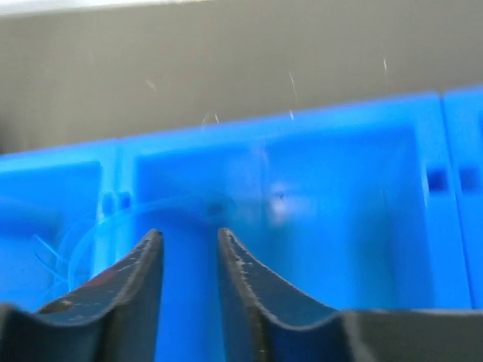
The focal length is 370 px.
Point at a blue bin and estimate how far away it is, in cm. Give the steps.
Pixel: (471, 108)
Edge pixels: (471, 88), (471, 290)
Size in the image = 290 − 88 = 202 px
Actual size ≈ 7.8 cm
Distance from the camera = focal length × actual size / size in the image = 370 × 7.8 / 202 = 14.3 cm
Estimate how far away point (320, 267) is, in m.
0.251
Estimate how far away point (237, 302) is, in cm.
8.2
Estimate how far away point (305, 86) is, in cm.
28.8
